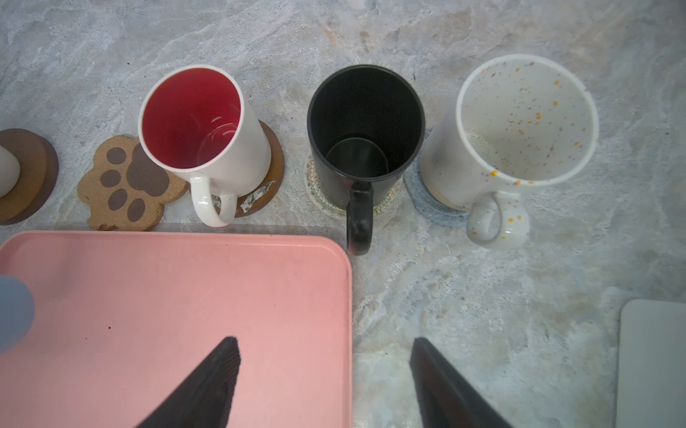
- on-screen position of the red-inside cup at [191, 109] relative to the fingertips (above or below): above
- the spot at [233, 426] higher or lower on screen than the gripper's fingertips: lower
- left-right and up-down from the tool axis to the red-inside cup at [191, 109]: 13.1 centimetres left, then 6.9 centimetres up
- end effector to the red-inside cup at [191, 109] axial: 18.2 centimetres
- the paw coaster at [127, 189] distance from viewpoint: 28.0 centimetres
